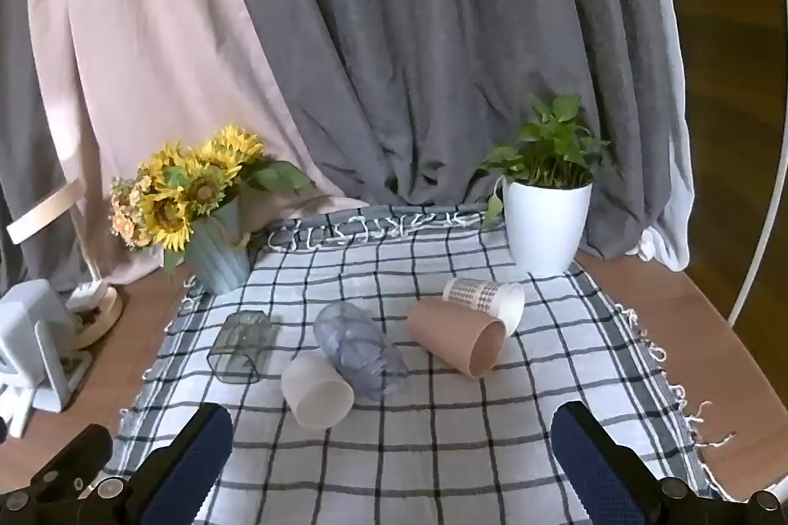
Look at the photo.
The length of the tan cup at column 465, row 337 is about 12.0 centimetres.
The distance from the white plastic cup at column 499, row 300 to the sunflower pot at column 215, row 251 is 45.1 centimetres.
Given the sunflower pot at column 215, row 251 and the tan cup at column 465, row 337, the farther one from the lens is the sunflower pot.
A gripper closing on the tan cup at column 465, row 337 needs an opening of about 6.5 centimetres.
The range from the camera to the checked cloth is 32.8 centimetres.
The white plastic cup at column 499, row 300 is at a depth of 45.5 centimetres.
